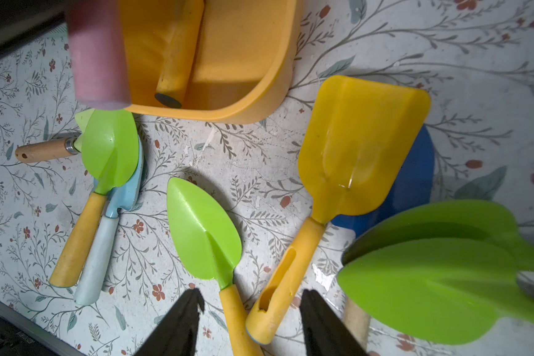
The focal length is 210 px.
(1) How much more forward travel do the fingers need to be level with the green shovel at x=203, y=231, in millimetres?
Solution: ~107 mm
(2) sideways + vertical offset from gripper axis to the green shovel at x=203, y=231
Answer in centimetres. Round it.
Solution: Left by 5 cm, down by 5 cm
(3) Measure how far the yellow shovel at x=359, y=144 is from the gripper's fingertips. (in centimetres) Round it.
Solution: ~12 cm
